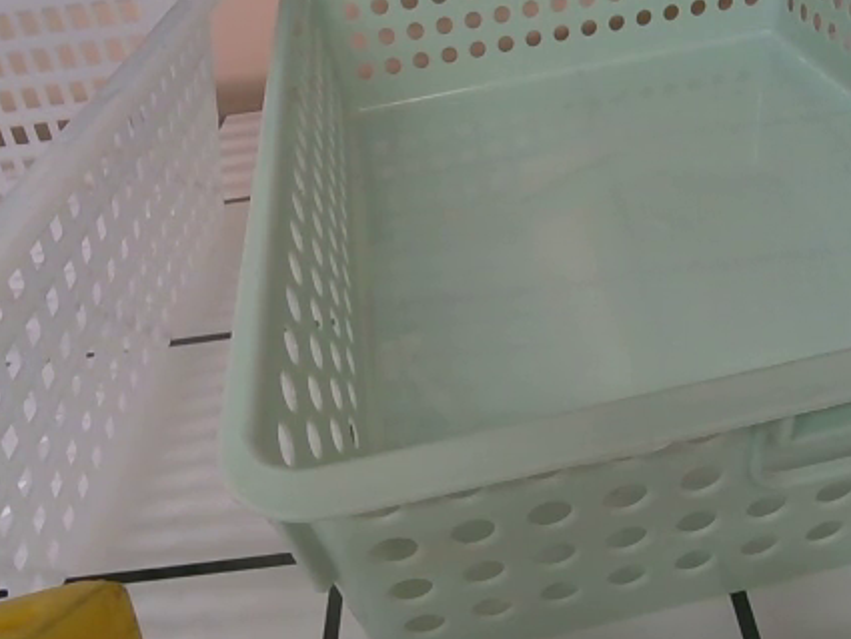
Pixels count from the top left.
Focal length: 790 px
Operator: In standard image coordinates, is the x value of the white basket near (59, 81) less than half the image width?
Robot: yes
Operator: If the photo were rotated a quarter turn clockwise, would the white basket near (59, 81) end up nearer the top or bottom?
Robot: top
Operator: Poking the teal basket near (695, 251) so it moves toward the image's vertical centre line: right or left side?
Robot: right
